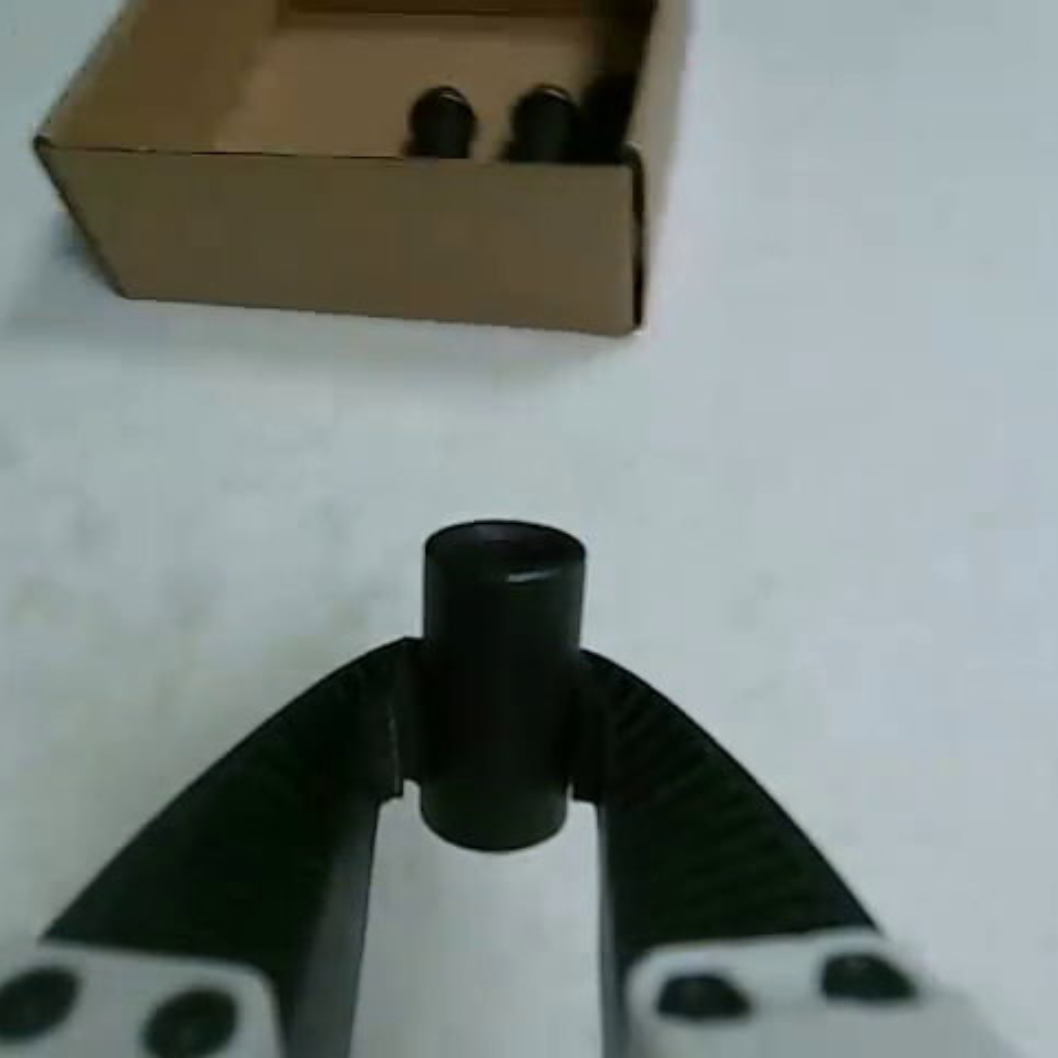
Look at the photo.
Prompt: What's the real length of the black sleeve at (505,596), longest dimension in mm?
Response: 43 mm

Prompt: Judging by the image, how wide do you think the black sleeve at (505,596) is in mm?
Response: 18 mm

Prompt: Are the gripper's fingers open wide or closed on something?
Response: The gripper is closed on a black cylinder.

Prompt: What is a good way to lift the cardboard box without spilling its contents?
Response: Keep it level and support the base.

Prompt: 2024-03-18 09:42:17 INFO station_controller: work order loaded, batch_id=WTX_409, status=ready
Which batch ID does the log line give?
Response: WTX_409

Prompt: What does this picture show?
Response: A two-fingered gripper holds a black cylinder above a white surface, with an open cardboard box containing more dark cylindrical parts behind it.

